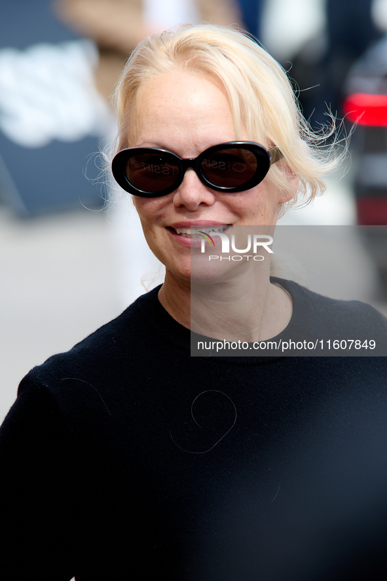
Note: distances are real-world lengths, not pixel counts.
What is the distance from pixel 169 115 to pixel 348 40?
11.7 m

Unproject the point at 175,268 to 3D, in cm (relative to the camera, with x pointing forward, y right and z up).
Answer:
(235, -3, 4)

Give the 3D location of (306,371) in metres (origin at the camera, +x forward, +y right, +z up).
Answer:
(2.58, 0.23, -0.17)

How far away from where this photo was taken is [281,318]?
9.09 feet

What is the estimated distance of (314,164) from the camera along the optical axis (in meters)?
2.59

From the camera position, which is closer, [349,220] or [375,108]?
[375,108]

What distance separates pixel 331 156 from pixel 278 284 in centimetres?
32

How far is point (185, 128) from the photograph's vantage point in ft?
7.20

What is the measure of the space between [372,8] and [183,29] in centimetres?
1165

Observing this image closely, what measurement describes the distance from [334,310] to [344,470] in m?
0.47

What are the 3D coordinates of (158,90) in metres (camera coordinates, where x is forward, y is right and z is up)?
(2.31, -0.06, 0.37)

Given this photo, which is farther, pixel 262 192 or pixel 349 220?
pixel 349 220

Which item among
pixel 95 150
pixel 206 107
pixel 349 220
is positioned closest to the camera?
pixel 206 107

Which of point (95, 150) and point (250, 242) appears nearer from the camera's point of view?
point (250, 242)

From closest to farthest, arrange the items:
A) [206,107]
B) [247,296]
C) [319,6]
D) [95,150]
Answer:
1. [206,107]
2. [247,296]
3. [95,150]
4. [319,6]

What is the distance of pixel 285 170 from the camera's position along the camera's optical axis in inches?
97.3

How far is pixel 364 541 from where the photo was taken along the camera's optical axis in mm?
2551

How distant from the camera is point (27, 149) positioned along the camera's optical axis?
44.8ft

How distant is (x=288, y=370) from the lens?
2551 mm

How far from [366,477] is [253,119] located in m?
0.80

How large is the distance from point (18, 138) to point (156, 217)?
11.5 meters

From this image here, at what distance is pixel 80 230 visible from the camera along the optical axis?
13.0 metres

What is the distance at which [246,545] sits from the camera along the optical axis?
231 cm
